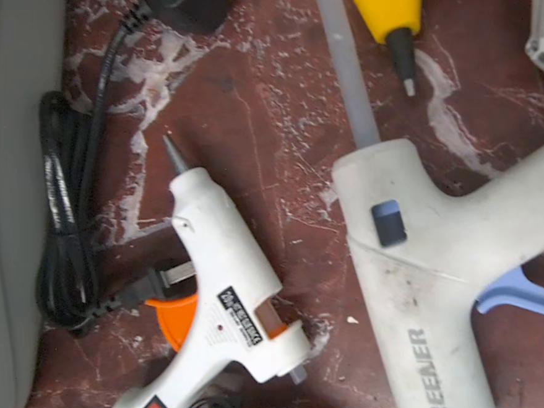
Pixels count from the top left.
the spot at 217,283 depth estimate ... 217 mm
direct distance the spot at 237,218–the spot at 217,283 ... 31 mm
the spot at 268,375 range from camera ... 210 mm
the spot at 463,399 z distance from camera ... 158 mm
